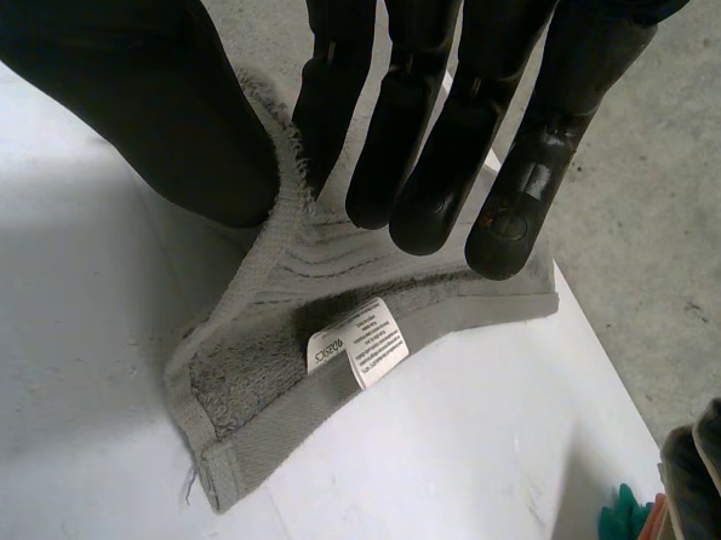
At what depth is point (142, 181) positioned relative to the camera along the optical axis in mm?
164

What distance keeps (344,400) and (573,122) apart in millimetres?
125

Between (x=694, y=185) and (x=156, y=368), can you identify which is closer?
(x=156, y=368)

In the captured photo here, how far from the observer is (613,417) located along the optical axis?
484 millimetres

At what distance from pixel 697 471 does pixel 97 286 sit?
290 millimetres

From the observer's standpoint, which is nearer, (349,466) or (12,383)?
(12,383)

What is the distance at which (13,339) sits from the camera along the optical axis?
11.3cm

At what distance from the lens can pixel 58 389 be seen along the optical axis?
0.12 meters

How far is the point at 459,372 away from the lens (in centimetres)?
27.3

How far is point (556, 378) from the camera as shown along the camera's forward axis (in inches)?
15.70

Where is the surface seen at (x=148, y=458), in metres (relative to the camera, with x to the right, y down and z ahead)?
(-0.055, 0.049, 0.123)

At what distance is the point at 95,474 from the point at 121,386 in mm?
23

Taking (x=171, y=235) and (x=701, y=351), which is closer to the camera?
(x=171, y=235)

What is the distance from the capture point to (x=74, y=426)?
11.4cm

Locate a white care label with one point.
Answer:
[358,340]

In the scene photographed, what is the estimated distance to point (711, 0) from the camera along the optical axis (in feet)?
1.63

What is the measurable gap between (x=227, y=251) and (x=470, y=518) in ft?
0.53

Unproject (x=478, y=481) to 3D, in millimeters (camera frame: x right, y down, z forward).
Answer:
(58, 104, 235)
